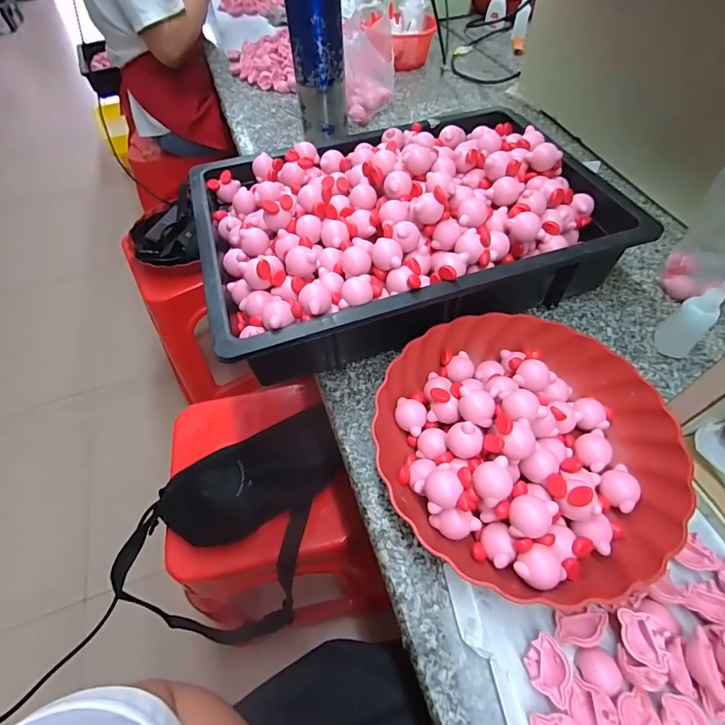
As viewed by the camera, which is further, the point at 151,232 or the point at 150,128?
the point at 150,128

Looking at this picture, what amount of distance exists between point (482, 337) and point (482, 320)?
0.73 inches

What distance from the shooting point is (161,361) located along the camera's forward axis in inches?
55.60

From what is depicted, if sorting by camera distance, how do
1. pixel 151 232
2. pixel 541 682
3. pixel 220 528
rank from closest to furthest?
pixel 541 682 < pixel 220 528 < pixel 151 232

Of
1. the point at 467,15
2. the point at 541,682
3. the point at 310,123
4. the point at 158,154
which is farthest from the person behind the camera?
the point at 158,154

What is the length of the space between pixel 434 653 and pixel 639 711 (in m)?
0.130

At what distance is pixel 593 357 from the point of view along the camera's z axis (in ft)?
1.267

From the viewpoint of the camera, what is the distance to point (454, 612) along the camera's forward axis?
305 mm

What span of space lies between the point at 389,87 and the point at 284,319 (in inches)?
24.60

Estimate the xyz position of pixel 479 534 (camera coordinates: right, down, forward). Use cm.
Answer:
(9.1, 13.4, 32.3)

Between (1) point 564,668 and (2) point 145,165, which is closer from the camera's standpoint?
(1) point 564,668

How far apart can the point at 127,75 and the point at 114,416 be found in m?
1.050

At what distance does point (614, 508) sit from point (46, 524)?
5.132ft

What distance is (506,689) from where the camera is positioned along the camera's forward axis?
0.278 meters

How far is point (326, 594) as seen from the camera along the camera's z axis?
2.907ft

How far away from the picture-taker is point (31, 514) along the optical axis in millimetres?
1292

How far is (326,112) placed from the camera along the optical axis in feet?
2.195

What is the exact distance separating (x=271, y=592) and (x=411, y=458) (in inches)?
26.01

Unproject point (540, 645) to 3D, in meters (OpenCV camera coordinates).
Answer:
(0.121, 0.193, 0.285)

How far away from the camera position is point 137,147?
1.243m

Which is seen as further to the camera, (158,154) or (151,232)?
(158,154)

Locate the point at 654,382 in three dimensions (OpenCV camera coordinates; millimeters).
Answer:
(297, 20, 415)

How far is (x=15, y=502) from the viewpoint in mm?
1299
